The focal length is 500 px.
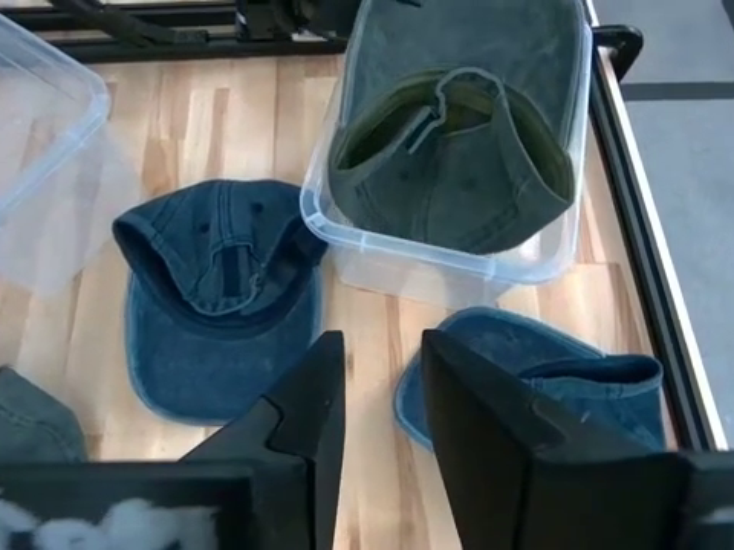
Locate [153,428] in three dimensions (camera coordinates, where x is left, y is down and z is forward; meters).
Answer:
(0.185, 0.133, 0.422)

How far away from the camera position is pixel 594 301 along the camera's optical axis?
0.476 meters

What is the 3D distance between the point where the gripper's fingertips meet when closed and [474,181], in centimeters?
29.8

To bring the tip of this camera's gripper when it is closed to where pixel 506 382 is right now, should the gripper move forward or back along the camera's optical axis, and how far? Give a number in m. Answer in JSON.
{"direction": "back", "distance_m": 0.029}

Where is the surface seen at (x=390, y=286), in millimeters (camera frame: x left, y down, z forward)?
(-21, 10, 460)

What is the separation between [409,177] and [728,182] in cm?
154.2

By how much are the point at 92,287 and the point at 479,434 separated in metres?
0.483

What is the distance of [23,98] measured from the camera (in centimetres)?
54.6

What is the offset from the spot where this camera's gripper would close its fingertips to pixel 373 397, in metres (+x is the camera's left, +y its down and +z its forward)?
(0.000, 0.090, 0.329)

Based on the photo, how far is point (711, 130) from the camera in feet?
5.151

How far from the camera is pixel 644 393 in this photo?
0.398m

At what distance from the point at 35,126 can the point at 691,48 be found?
77.45 inches

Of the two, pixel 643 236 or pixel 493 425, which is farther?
pixel 643 236

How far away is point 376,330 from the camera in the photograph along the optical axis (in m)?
0.462

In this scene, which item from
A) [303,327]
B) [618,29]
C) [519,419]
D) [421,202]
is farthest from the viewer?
[618,29]

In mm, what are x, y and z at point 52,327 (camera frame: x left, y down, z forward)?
(295, 50, 452)

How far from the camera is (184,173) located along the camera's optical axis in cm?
51.8

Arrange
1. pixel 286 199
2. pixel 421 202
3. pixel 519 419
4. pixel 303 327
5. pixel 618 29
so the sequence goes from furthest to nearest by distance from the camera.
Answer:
pixel 618 29, pixel 286 199, pixel 303 327, pixel 421 202, pixel 519 419

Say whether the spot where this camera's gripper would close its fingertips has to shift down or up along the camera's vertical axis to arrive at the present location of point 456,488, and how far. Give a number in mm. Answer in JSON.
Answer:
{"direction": "down", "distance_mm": 19}

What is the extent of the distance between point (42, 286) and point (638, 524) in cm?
51.9

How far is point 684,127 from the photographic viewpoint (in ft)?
5.162

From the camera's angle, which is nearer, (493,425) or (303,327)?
(493,425)

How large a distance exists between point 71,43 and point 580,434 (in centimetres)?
69.5

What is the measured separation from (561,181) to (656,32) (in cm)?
179.3

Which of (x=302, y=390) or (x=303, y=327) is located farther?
(x=303, y=327)

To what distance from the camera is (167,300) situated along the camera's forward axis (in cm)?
43.4

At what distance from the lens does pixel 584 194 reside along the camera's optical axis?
52.1 centimetres
